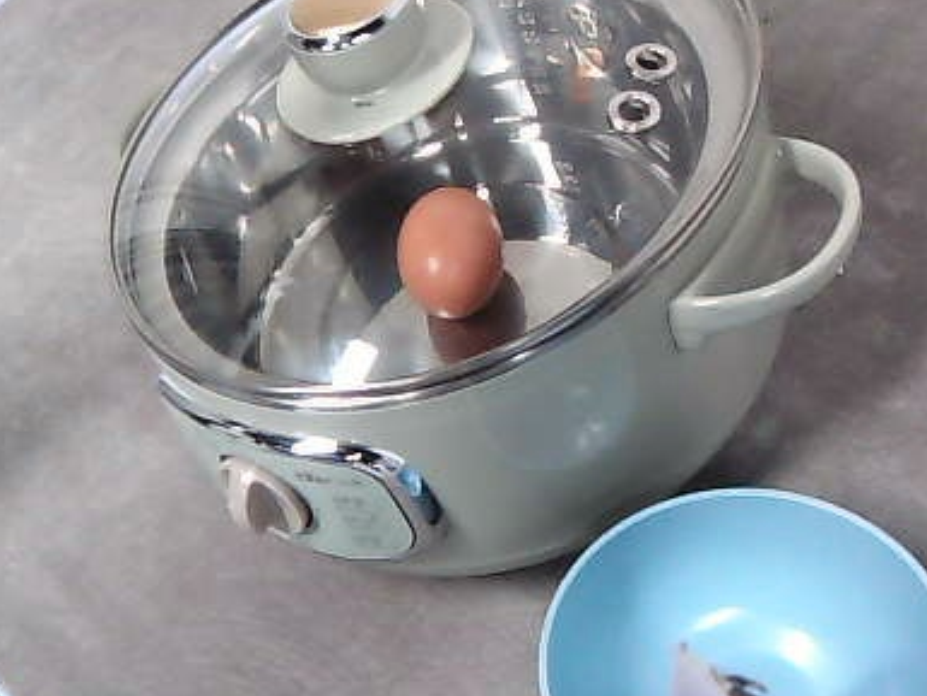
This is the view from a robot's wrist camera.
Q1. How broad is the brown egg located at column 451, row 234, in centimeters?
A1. 4.0

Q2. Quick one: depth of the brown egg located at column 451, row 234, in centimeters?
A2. 41.8

